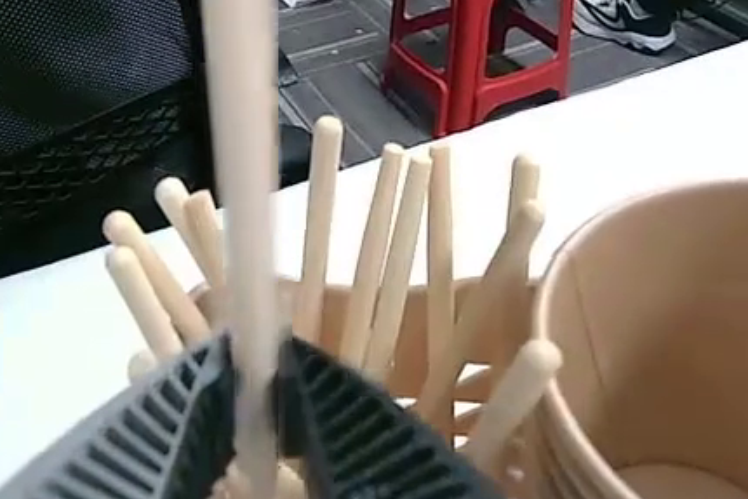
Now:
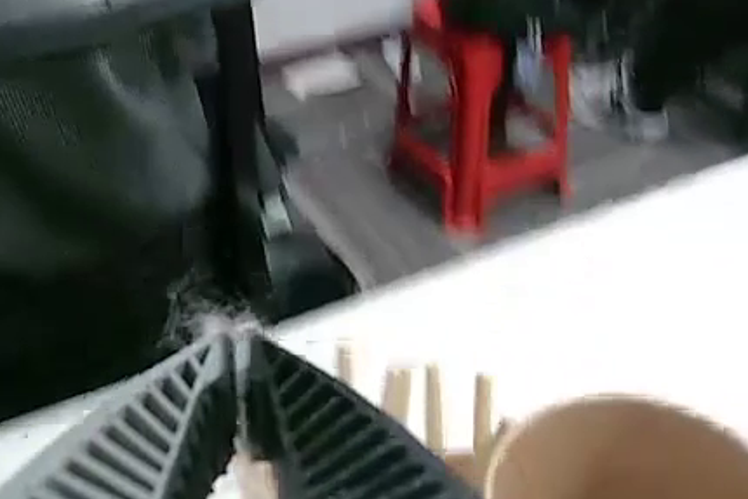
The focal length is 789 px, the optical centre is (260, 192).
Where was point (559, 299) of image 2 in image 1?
[591, 161]
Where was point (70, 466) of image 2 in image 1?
on the gripper
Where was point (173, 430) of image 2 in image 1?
on the gripper
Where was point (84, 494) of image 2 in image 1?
on the gripper
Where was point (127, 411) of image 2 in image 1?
on the gripper
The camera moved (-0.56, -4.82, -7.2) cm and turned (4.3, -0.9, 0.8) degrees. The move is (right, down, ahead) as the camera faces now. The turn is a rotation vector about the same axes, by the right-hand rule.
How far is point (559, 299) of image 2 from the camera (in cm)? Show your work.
Match in image 1: (591, 161)
Lens distortion: small
Without the rotation = (591, 161) rotated by (-4.3, 0.9, -0.8) degrees = (606, 215)
Shift in y = 215 − 299 = -84 px
Pixels from centre = 215 − 192 = 23 px
Depth = (focal length × move down − pixels from centre × move ahead) ÷ shift = (789 × (-4.82) − 23 × (-7.2)) ÷ (-84) = (-3802.98 − (-165.6)) ÷ (-84) = -3637.38 ÷ (-84) = 43.3 cm
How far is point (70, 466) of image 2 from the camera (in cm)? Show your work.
Match in image 1: it moves with the camera, so can't triangulate
Depth ≈ 9.4 cm
